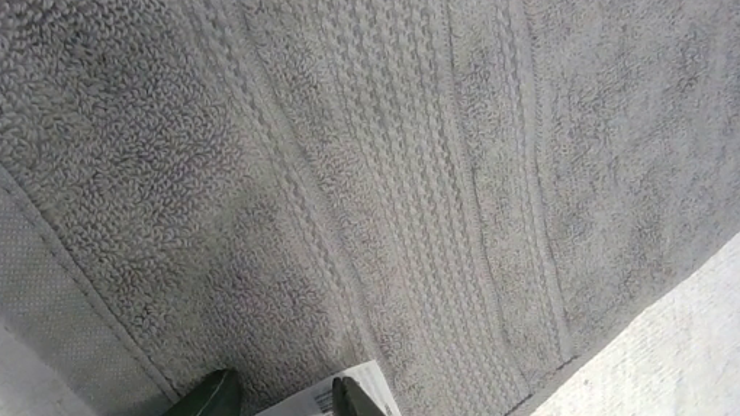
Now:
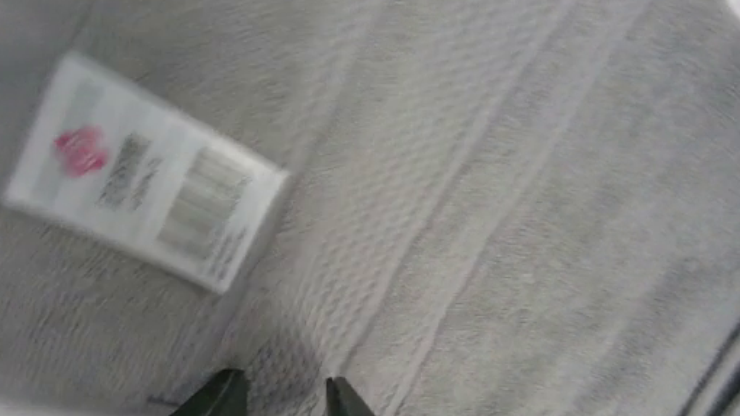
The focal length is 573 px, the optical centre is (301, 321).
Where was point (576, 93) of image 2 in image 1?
out of view
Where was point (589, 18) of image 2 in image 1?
out of view
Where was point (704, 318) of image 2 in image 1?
out of view
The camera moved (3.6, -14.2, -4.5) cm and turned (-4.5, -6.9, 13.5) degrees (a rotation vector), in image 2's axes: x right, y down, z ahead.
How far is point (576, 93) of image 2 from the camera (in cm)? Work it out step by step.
In image 1: out of view, so can't triangulate
Depth by eye ≈ 15.9 cm
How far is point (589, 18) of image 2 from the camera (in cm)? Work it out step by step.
In image 1: out of view, so can't triangulate
Depth by eye ≈ 15.3 cm
